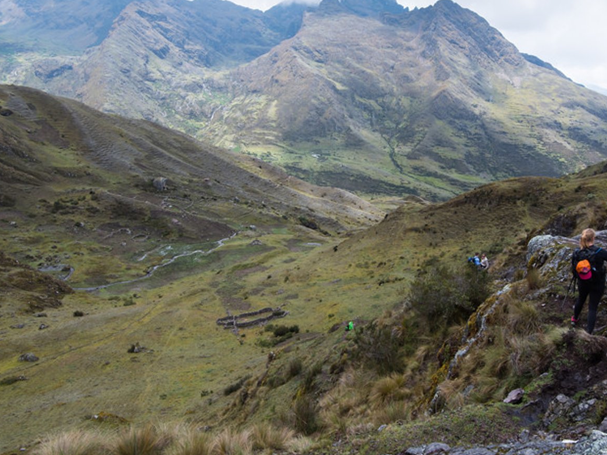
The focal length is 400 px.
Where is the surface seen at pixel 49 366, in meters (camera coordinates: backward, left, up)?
(-34.83, 18.32, -10.05)

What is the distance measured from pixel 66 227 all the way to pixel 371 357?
82.5 m

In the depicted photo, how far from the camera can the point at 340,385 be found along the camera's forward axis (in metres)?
14.3

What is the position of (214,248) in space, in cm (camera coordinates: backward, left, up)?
(-8108, 1596, -365)

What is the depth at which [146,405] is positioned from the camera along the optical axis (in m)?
26.7

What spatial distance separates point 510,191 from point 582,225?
2886 centimetres

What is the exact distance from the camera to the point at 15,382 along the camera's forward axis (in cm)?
3215

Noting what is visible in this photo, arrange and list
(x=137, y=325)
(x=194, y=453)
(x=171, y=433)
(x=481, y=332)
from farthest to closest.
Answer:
(x=137, y=325), (x=481, y=332), (x=171, y=433), (x=194, y=453)

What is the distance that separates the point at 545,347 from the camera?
21.9 feet

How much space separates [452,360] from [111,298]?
188 ft

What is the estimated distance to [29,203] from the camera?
88953mm

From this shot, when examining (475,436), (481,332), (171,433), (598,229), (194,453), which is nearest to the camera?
(475,436)

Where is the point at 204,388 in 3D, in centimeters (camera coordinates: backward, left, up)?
(-2800, 583, -1006)

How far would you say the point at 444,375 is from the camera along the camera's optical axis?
9822 mm

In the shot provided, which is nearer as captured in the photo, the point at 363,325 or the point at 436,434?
the point at 436,434

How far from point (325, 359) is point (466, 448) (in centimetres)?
1406

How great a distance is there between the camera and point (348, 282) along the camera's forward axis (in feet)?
149

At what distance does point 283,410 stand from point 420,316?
608cm

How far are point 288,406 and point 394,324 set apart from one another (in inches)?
198

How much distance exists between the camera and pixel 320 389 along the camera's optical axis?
15502 mm

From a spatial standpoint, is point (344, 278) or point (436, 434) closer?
point (436, 434)

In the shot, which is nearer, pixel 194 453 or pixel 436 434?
pixel 436 434

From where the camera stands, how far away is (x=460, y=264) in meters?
33.6
